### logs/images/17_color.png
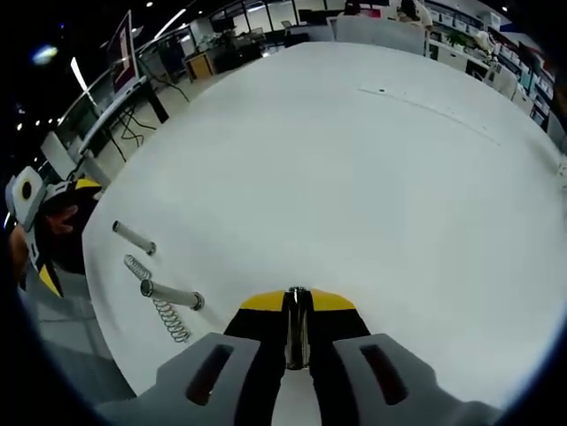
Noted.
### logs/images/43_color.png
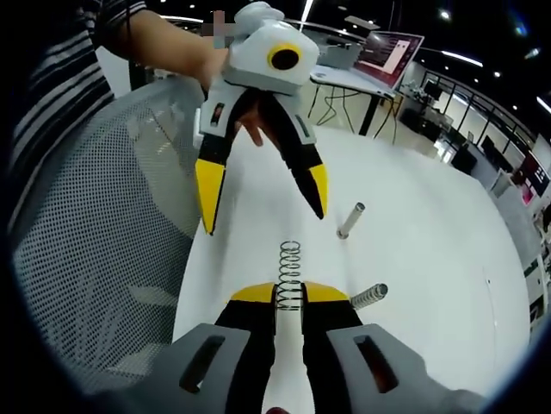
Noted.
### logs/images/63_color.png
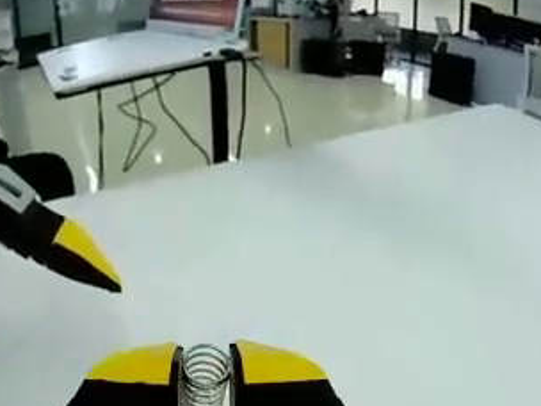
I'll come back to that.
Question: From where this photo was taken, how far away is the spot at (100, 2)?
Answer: Roughly 448.3cm.

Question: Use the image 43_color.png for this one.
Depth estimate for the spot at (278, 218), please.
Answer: Roughly 24.3cm.

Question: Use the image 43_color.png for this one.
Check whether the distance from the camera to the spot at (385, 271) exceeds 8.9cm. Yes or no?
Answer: Yes.

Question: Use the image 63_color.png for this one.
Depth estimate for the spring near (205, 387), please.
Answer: Roughly 11.5cm.

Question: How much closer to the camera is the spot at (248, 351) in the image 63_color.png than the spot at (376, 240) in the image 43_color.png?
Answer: 13.2cm.

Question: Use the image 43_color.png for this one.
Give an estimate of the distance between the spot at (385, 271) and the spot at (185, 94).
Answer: Roughly 40.1cm.

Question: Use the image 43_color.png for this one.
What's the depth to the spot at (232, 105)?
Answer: Roughly 13.1cm.

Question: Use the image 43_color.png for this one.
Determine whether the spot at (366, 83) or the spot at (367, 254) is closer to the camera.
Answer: The spot at (367, 254).

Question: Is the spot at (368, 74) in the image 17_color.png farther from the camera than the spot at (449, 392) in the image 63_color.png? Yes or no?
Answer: Yes.

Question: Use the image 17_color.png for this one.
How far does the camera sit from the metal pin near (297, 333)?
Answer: Roughly 8.6cm.

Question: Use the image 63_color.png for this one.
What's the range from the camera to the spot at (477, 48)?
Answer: Roughly 375.2cm.

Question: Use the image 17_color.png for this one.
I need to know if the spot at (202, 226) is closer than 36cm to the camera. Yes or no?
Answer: Yes.

